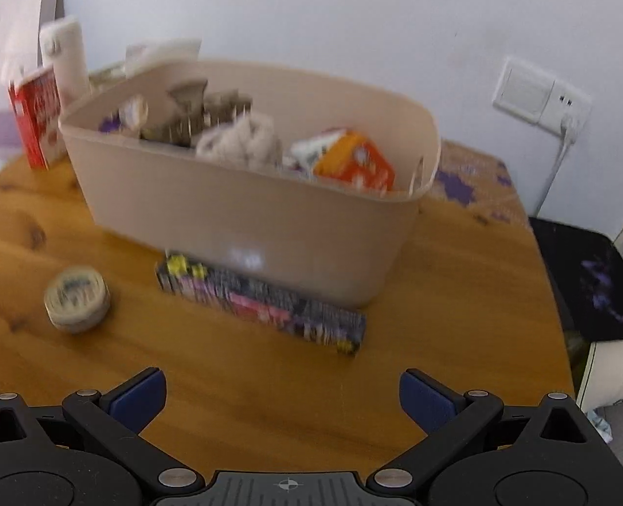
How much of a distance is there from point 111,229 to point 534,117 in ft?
1.895

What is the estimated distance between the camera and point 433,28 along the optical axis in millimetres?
433

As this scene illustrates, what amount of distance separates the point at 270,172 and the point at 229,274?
88mm

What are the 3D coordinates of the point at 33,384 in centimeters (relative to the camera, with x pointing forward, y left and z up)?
(18.3, 18.6, -8.6)

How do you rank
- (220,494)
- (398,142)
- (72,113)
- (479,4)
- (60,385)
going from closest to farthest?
(220,494)
(60,385)
(72,113)
(398,142)
(479,4)

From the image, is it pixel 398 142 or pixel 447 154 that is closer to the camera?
pixel 398 142

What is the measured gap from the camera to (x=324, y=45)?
49.0 centimetres

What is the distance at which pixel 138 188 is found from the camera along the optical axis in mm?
243

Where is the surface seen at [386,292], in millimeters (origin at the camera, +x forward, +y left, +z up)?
(288, -60, -31)

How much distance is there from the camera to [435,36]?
1.444 feet

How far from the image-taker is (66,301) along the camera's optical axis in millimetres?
226

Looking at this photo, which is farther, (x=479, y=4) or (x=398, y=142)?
(x=479, y=4)

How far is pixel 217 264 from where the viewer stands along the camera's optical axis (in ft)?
0.901

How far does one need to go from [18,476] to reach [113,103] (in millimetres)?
335

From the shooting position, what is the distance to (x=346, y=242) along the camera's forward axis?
0.739 feet

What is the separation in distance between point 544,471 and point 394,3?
54.8cm

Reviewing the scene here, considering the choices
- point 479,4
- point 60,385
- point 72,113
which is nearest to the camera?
point 60,385

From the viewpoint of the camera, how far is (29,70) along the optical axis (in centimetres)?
50.7

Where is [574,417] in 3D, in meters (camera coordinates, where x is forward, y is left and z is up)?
(0.067, -0.066, -0.038)

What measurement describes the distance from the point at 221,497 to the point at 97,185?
27.5 cm

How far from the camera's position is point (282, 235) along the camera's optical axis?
0.769 ft

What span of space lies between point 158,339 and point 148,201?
0.100 meters

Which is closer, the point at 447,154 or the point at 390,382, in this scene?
the point at 390,382
